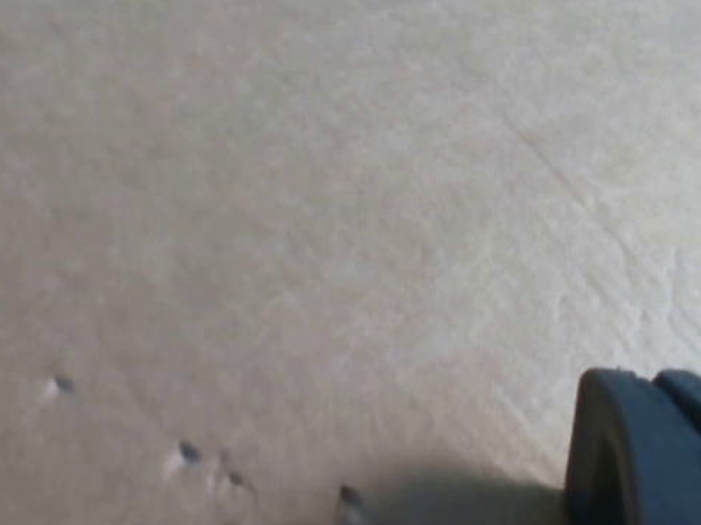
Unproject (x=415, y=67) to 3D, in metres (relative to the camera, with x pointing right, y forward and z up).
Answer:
(0.011, 0.150, 0.033)

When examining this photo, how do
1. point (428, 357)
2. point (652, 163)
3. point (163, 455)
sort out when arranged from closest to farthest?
point (163, 455)
point (428, 357)
point (652, 163)

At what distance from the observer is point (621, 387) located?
11.5 cm

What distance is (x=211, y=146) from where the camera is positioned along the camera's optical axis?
12.1cm

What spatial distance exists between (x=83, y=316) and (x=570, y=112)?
99mm

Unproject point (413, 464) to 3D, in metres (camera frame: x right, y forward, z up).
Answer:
(0.008, 0.109, -0.025)

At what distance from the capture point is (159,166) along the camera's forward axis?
4.56 inches

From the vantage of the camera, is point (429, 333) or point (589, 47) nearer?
point (429, 333)

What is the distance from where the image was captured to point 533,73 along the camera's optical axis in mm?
163

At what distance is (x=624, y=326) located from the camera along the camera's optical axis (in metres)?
0.138

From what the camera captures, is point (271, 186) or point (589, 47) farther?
point (589, 47)

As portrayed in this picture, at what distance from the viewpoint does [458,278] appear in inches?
5.06

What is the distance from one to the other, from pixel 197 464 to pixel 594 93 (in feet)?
0.356

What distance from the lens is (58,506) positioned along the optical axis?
0.088 m

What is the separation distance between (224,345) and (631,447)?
47 mm

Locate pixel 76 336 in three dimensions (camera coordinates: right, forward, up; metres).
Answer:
(-0.031, 0.098, -0.008)

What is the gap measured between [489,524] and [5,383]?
0.194ft

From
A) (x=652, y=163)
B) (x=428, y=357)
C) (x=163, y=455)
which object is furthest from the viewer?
(x=652, y=163)

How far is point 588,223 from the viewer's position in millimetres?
147

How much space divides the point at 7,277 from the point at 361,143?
58mm

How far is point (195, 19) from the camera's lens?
0.440ft

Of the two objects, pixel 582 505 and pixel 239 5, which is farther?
pixel 239 5

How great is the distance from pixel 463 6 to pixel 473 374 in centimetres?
7.8
